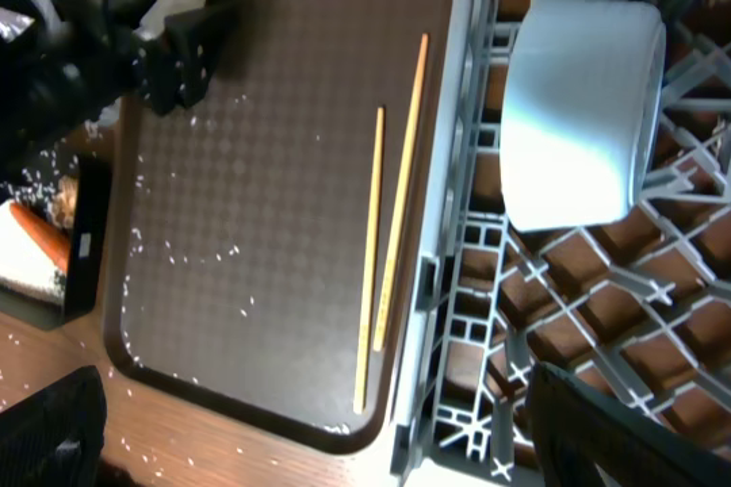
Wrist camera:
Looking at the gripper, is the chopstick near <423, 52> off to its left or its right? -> right
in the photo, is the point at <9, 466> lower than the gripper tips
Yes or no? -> yes
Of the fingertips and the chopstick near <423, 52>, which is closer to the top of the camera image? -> the chopstick near <423, 52>
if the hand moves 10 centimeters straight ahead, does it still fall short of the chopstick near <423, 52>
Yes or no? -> yes
